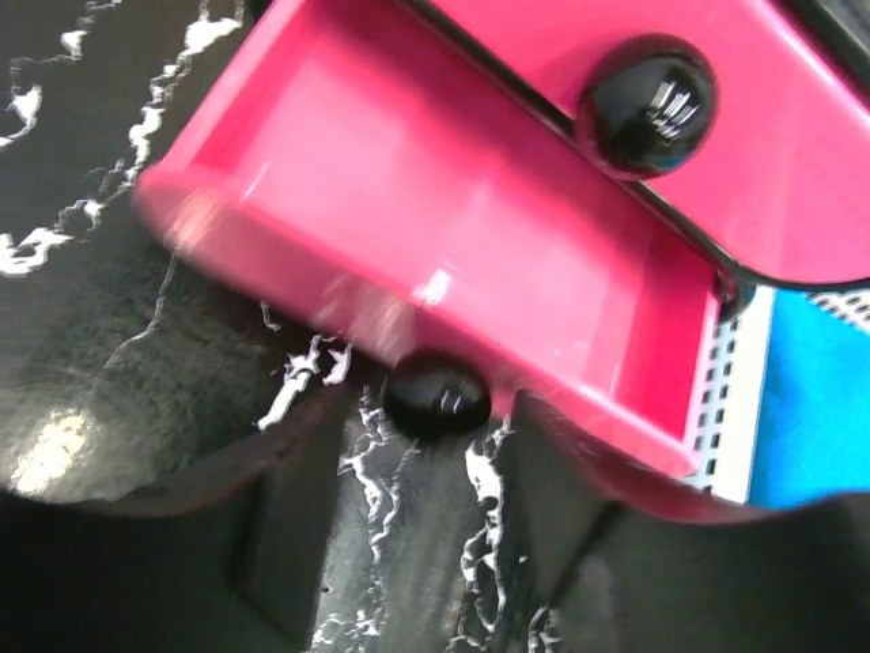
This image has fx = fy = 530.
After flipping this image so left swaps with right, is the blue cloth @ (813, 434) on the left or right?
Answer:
left
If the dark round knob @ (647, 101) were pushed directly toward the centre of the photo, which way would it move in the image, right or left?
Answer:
left
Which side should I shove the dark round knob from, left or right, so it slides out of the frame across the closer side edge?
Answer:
left
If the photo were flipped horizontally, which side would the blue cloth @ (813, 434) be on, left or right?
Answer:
left
